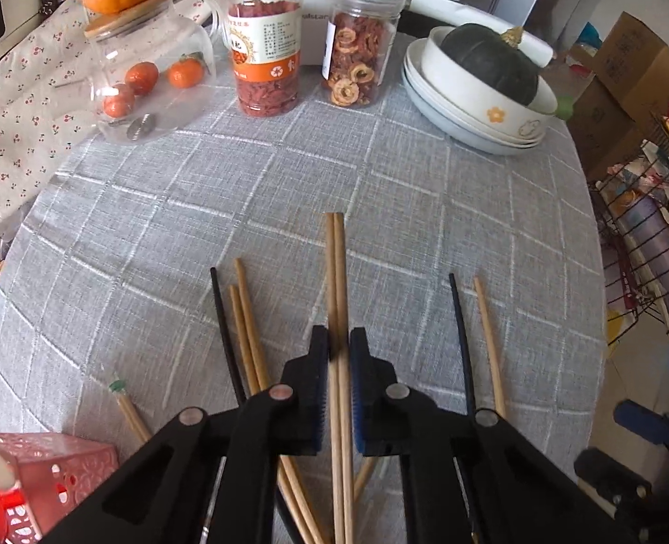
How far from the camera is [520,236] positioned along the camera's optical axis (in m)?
0.216

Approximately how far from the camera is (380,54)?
0.195 m

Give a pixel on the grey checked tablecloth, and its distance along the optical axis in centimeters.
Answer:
(303, 164), 21.3 centimeters

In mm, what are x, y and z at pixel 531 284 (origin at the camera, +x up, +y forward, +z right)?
(-11, 202, 164)

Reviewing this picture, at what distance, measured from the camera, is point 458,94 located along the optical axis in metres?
0.198

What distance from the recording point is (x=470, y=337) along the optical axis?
18.2 centimetres

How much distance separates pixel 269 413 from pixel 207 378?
10.6 cm

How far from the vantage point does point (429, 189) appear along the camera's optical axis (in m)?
0.219

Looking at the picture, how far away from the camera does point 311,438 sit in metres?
0.068

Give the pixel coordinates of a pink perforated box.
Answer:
(63, 475)

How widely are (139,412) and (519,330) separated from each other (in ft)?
0.900

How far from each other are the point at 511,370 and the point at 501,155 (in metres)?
0.212

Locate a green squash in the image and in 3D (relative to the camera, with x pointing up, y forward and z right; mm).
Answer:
[492, 62], at (171, 165, 130)

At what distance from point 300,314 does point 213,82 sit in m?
0.259

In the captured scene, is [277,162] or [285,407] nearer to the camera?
[285,407]

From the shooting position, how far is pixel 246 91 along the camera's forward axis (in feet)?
0.673

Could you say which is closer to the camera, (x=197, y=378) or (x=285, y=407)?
(x=285, y=407)

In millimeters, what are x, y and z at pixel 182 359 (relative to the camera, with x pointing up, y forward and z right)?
(-54, 156, -94)

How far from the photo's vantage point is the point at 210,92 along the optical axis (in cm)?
23.5

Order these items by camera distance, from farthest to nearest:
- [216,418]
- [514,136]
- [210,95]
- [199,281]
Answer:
[210,95], [514,136], [199,281], [216,418]
